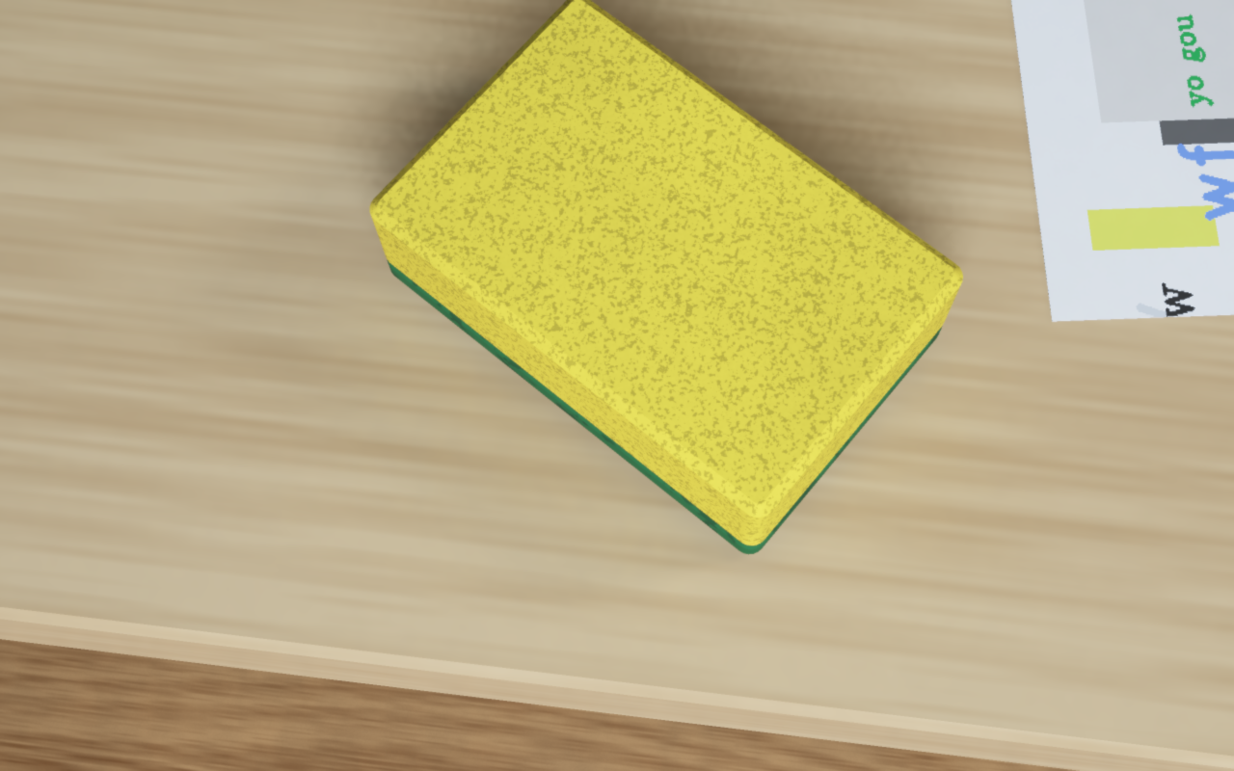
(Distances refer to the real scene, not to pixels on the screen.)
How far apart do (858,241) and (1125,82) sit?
8.6 centimetres

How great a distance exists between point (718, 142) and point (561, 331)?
49mm

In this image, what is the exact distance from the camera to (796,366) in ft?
1.02

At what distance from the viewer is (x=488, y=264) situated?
0.32 m

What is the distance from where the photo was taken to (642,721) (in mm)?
1192

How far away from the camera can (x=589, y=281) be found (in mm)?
318

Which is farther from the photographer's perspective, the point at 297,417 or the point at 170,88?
the point at 170,88

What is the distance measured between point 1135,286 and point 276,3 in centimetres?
19.4

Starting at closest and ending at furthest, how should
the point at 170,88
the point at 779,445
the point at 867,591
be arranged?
the point at 779,445 → the point at 867,591 → the point at 170,88

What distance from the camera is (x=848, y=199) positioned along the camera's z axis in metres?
0.32

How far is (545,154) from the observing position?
12.87 inches

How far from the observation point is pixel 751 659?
32.4 centimetres

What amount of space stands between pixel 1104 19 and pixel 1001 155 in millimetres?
41

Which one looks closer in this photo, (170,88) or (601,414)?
(601,414)

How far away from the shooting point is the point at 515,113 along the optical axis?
12.99 inches

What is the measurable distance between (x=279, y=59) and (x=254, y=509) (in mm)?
101

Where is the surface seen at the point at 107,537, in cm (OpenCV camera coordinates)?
(-10.0, 3.0, 33.4)

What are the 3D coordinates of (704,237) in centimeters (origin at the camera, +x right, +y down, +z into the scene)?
(1.6, -2.8, 32.0)

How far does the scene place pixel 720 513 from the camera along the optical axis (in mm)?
317

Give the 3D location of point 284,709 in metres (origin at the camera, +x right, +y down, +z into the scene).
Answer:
(-0.234, 0.229, 1.198)

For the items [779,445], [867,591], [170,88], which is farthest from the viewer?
[170,88]

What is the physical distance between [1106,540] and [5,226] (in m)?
0.23
